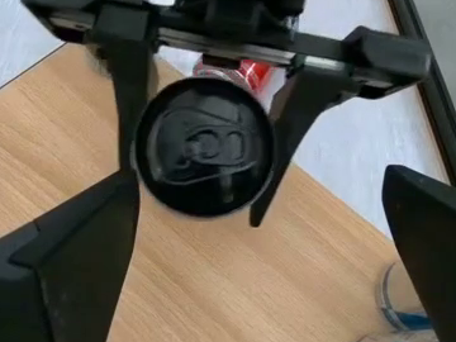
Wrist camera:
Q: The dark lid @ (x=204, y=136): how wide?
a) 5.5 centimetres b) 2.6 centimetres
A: a) 5.5 centimetres
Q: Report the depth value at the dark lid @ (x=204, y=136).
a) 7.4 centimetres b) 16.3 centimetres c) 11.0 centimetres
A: b) 16.3 centimetres
